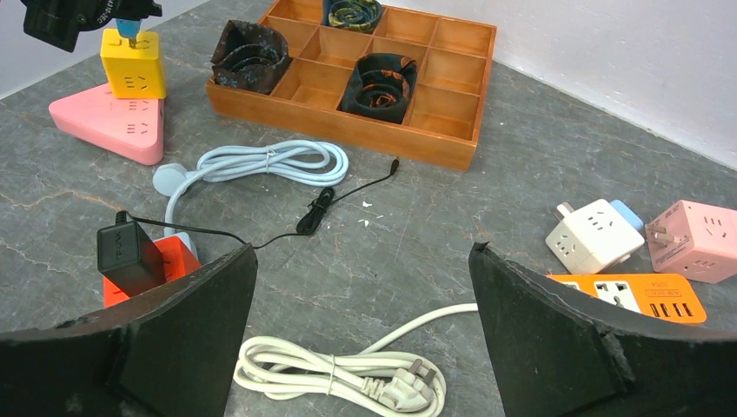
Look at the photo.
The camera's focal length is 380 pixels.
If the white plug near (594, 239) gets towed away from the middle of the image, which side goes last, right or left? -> Left.
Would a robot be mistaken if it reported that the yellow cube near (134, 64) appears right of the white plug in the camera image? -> Yes.
